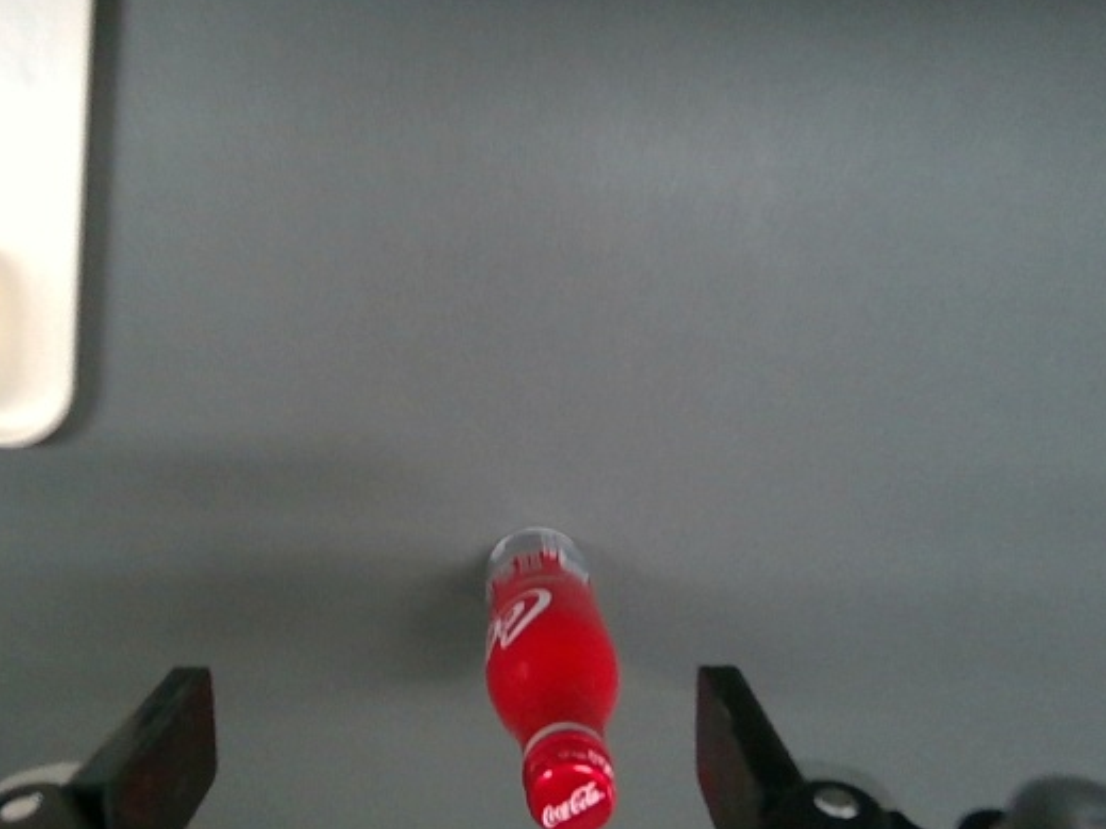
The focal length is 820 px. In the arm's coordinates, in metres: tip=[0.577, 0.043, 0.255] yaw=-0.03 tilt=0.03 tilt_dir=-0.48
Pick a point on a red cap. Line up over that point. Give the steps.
Red cap: at (565, 772)
Spot straight below the gripper: (465, 431)
Offset right in the image: about 0.030 m
Offset up in the image: about -0.066 m
Image right, in the arm's axes = (cos(yaw), sin(yaw)) = (cos(-0.03), sin(-0.03)) = (1.000, -0.030)
Image up, in the arm's axes = (-sin(yaw), cos(yaw)) = (0.030, 1.000)
Move = offset right * image right + offset up * image up = 0.030 * (1.000, -0.030) + (-0.066) * (0.030, 1.000) = (0.028, -0.067) m
Target = tip + move = (0.577, 0.043) + (0.028, -0.067) = (0.605, -0.024) m
Length of the move = sqrt(0.028^2 + (-0.067)^2) = 0.073 m
Lined up before moving (within 0.02 m)? 0.073 >= 0.02, so no
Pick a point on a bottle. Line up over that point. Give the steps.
Bottle: at (553, 670)
Spot straight below the gripper: (465, 431)
Offset right in the image: about 0.031 m
Offset up in the image: about -0.058 m
Image right, in the arm's axes = (cos(yaw), sin(yaw)) = (cos(-0.03), sin(-0.03)) = (1.000, -0.030)
Image up, in the arm's axes = (-sin(yaw), cos(yaw)) = (0.030, 1.000)
Move = offset right * image right + offset up * image up = 0.031 * (1.000, -0.030) + (-0.058) * (0.030, 1.000) = (0.029, -0.059) m
Target = tip + move = (0.577, 0.043) + (0.029, -0.059) = (0.606, -0.016) m
Length of the move = sqrt(0.029^2 + (-0.059)^2) = 0.066 m
Lined up before moving (within 0.02 m)? 0.066 >= 0.02, so no
